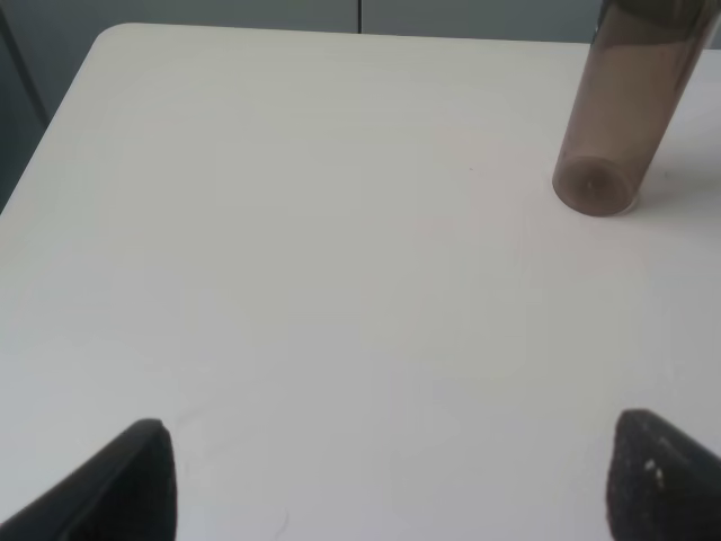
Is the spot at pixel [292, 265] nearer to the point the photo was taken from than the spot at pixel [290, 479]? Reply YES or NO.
NO

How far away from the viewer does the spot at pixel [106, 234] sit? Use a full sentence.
The distance from the camera to the spot at pixel [106, 234] comes out to 47.7 cm.

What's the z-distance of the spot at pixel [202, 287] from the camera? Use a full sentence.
In camera coordinates, the spot at pixel [202, 287] has a depth of 44.7 cm.

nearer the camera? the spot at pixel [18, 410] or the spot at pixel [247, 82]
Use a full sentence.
In the comparison between the spot at pixel [18, 410] and the spot at pixel [247, 82], the closer to the camera is the spot at pixel [18, 410].

